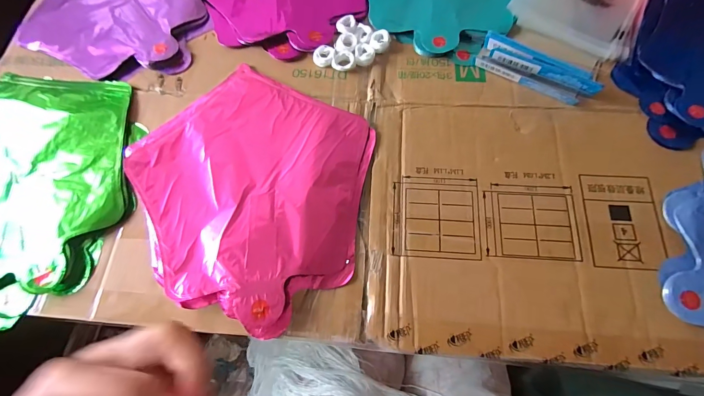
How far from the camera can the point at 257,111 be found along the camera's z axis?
361mm

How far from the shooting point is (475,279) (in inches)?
11.75

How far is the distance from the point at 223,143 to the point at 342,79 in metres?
0.151

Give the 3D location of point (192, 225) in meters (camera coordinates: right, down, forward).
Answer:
(-0.153, 0.026, 0.317)

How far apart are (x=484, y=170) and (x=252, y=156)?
0.776 ft

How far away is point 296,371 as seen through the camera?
443mm

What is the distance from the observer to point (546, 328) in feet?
0.928

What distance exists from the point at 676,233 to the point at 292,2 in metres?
0.481

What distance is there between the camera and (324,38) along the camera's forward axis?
0.397 m

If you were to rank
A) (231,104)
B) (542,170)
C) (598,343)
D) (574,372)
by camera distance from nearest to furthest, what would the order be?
(598,343)
(542,170)
(231,104)
(574,372)

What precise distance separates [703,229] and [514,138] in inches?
6.96

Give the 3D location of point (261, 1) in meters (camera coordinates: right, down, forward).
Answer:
(-0.117, -0.255, 0.428)

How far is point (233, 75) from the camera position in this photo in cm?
38.4

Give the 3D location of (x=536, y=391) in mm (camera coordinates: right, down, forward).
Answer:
(284, 298, 510)

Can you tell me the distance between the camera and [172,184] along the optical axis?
0.335m

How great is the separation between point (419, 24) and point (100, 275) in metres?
0.435

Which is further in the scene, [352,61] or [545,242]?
[352,61]

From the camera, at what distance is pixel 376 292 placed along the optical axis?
0.299m

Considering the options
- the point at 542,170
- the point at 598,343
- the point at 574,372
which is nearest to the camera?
the point at 598,343

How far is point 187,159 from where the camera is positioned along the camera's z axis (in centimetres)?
34.3

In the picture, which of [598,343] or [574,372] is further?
[574,372]

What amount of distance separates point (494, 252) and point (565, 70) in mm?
202

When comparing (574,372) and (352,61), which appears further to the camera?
(574,372)
